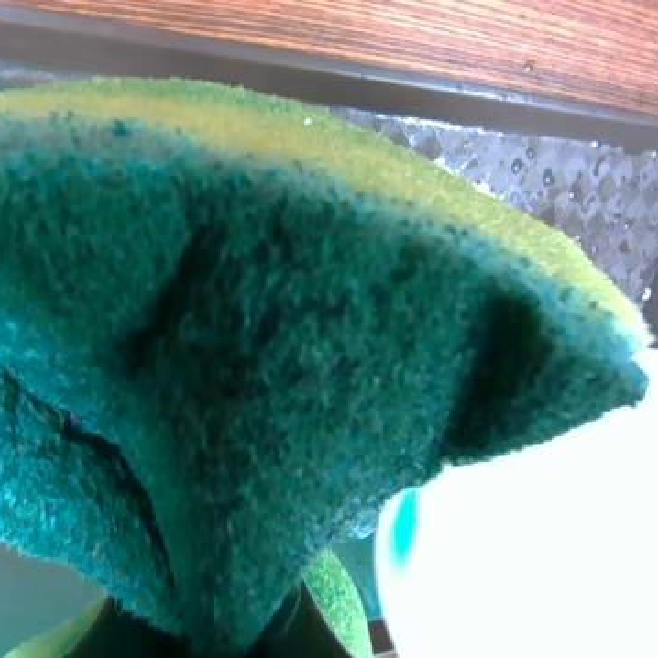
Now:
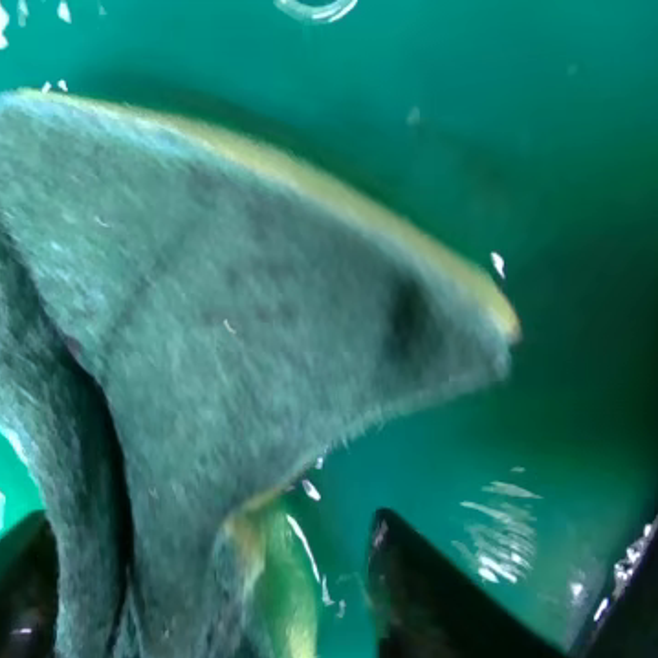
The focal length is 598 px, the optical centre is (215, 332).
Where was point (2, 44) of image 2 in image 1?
out of view
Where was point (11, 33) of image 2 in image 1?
out of view
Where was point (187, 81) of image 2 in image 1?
out of view
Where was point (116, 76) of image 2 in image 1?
out of view
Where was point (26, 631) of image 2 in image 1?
on the gripper
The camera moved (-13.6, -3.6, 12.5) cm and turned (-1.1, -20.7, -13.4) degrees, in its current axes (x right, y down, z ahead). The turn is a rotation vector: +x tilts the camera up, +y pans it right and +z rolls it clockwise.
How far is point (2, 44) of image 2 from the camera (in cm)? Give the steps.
Same point in image 1: out of view, so can't triangulate
Depth ≈ 8.5 cm
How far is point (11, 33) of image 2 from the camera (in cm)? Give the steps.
Same point in image 1: out of view, so can't triangulate
Depth ≈ 8.4 cm
